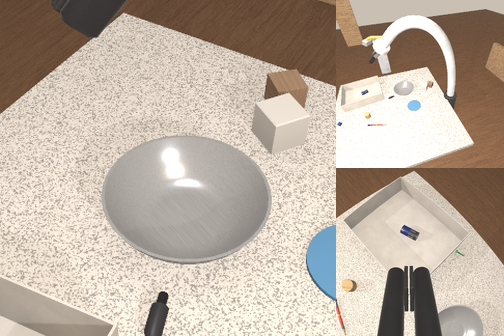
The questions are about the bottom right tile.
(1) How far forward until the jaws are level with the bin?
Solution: 15.4 inches
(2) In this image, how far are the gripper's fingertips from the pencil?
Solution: 14.7 inches
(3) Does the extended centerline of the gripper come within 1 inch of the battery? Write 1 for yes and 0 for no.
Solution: 0
